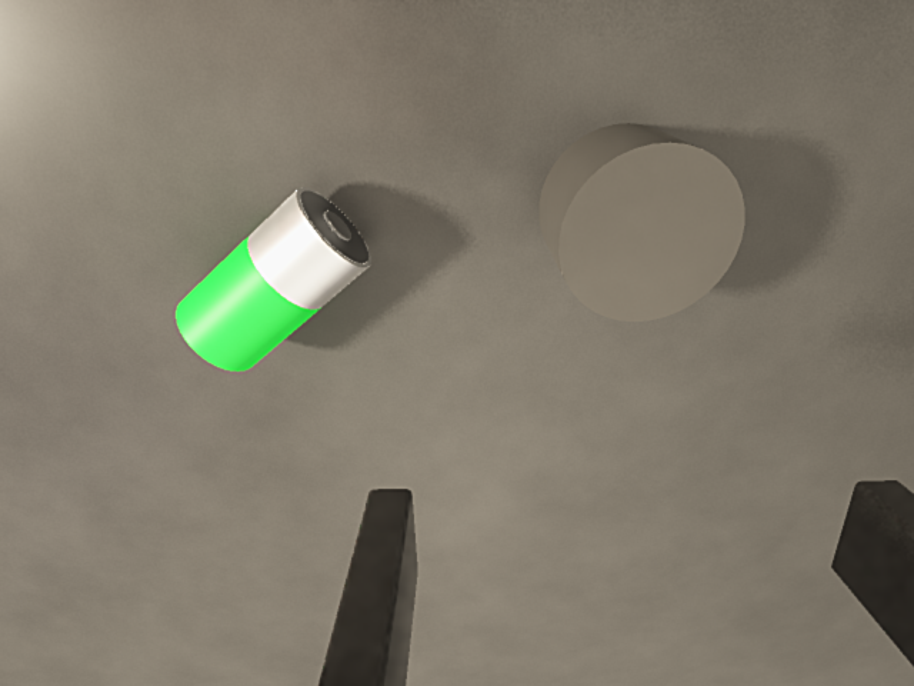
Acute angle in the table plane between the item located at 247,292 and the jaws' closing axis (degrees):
38
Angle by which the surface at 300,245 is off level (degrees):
18
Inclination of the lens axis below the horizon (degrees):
60
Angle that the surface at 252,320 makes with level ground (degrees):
8
